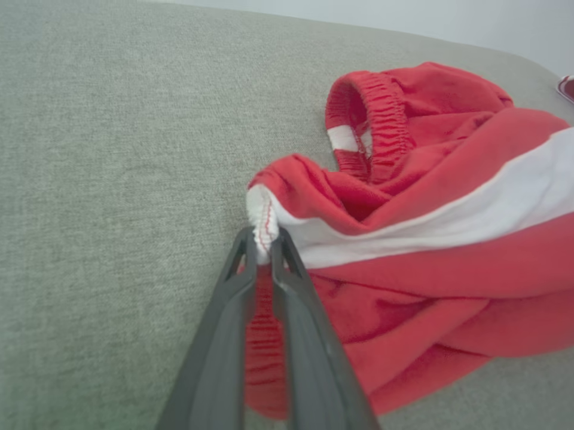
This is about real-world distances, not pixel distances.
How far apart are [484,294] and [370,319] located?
0.046m

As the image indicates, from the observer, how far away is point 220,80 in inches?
7.28

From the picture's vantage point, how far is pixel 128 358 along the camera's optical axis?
0.279 feet

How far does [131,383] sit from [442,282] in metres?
0.114

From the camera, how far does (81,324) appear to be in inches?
3.35

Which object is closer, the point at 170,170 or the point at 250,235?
the point at 250,235

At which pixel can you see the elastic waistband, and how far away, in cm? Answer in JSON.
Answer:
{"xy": [374, 128], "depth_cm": 14.4}

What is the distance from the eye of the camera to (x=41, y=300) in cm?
8.4

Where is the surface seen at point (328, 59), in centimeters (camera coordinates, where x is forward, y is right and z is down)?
(25.6, 3.5, -13.3)

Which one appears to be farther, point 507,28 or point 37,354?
point 507,28

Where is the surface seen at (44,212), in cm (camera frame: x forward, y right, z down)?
(10.0, -9.4, -0.1)

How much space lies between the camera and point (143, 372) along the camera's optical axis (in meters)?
0.085

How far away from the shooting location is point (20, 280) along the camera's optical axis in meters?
0.085

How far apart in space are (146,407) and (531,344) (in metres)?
0.155

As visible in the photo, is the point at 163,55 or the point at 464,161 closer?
the point at 464,161

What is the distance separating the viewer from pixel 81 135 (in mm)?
125

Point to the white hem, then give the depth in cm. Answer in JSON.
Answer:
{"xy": [262, 224], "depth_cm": 9.8}

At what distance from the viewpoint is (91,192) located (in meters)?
0.111

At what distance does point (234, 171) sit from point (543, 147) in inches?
5.32
